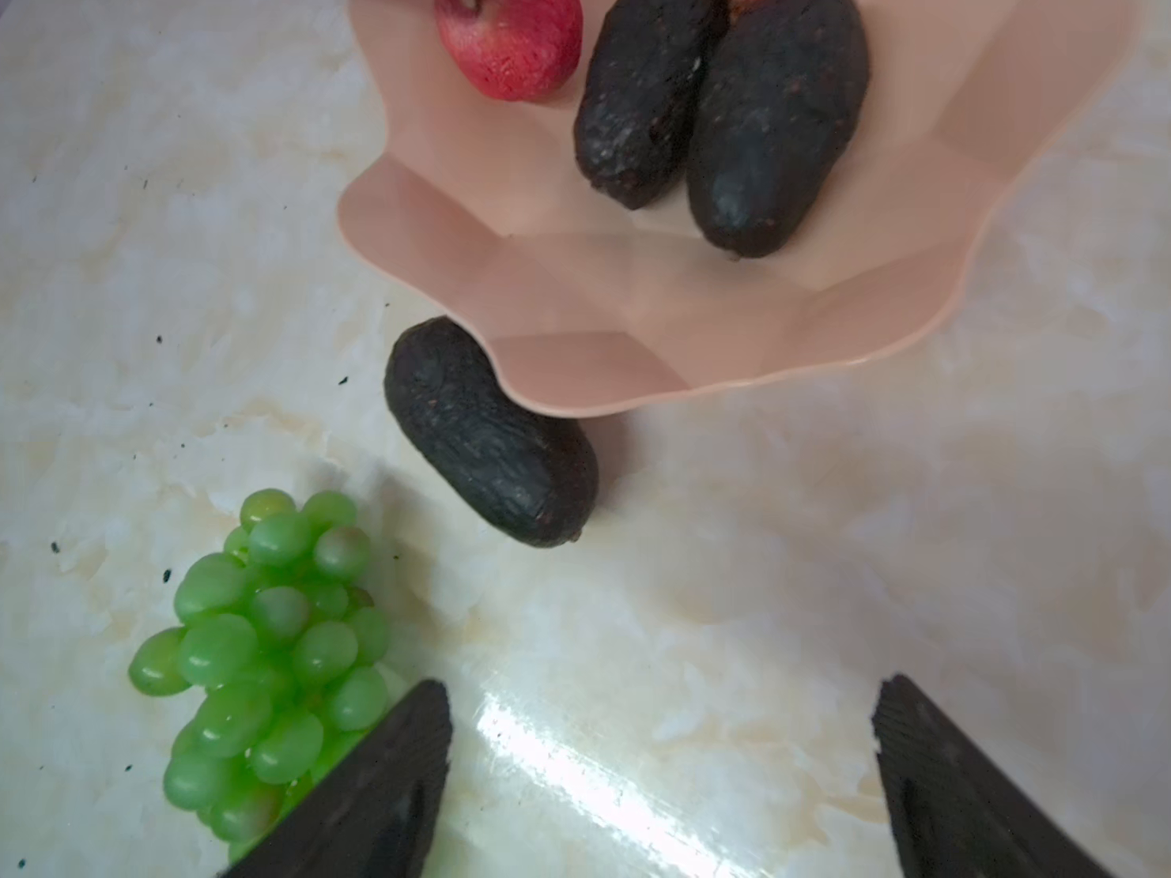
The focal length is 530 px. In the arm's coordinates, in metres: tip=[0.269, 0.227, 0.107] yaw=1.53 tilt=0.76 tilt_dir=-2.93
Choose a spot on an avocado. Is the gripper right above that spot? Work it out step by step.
Avocado: pixel (516, 461)
Going straight down, the gripper lands at: (716, 629)
Offset right in the picture ≈ -0.057 m
Offset up in the picture ≈ 0.051 m
Picture right, in the arm's axes = (cos(yaw), sin(yaw)) = (cos(1.53), sin(1.53)) = (0.041, 0.999)
Picture up, in the arm's axes = (-sin(yaw), cos(yaw)) = (-0.999, 0.041)
Move = offset right × picture right + offset up × picture up = -0.057 × (0.041, 0.999) + 0.051 × (-0.999, 0.041) = (-0.053, -0.055) m
Target = tip + move = (0.269, 0.227) + (-0.053, -0.055) = (0.216, 0.172) m
Length of the move = √((-0.053)² + (-0.055)²) = 0.076 m
Lined up (within 0.02 m)? 0.076 ≥ 0.02, so no
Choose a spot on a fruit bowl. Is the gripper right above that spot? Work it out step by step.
Fruit bowl: pixel (611, 313)
Going straight down, the gripper lands at: (716, 629)
Offset right in the picture ≈ -0.033 m
Offset up in the picture ≈ 0.106 m
Picture right, in the arm's axes = (cos(yaw), sin(yaw)) = (cos(1.53), sin(1.53)) = (0.041, 0.999)
Picture up, in the arm's axes = (-sin(yaw), cos(yaw)) = (-0.999, 0.041)
Move = offset right × picture right + offset up × picture up = -0.033 × (0.041, 0.999) + 0.106 × (-0.999, 0.041) = (-0.107, -0.029) m
Target = tip + move = (0.269, 0.227) + (-0.107, -0.029) = (0.162, 0.198) m
Length of the move = √((-0.107)² + (-0.029)²) = 0.111 m
Lined up (within 0.02 m)? 0.111 ≥ 0.02, so no
